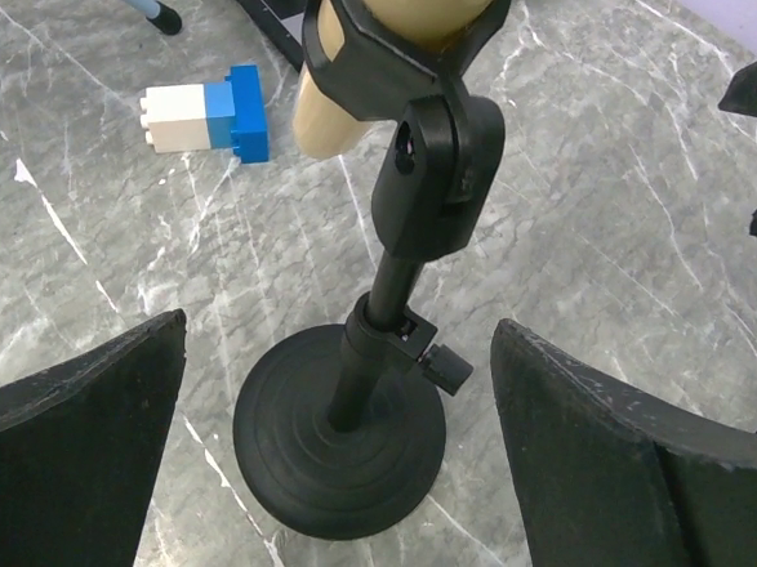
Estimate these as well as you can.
Gripper's leading side when heading for the blue-and-white block at (x=200, y=116), camera view: right or left? left
Would telling the robot to swing its gripper leftward in the camera frame send it toward it or away from it, with respect to the blue-and-white block at (x=200, y=116)? toward it
